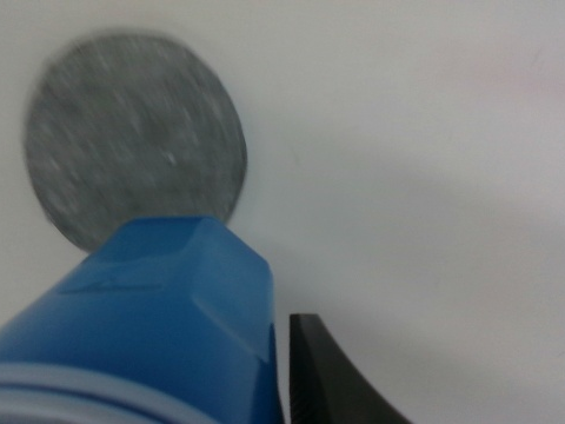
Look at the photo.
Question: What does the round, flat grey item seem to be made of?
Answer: Felt or a felt-like fabric

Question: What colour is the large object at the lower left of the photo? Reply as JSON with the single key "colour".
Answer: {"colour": "blue"}

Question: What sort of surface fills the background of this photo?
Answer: A plain, whitish surface

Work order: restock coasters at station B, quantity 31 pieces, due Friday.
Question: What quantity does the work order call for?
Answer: 31 pieces

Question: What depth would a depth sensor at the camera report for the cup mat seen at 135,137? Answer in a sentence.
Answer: The camera sees the cup mat seen at 135,137 at a depth of 201 millimeters.

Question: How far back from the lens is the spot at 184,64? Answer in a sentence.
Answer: From where the picture was taken, the spot at 184,64 is about 196 millimeters away.

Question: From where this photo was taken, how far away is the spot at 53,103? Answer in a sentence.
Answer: In this image, the depth of the spot at 53,103 is roughly 201 millimeters.

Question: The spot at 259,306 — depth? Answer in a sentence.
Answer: The camera depth at the spot at 259,306 is 200 millimeters.

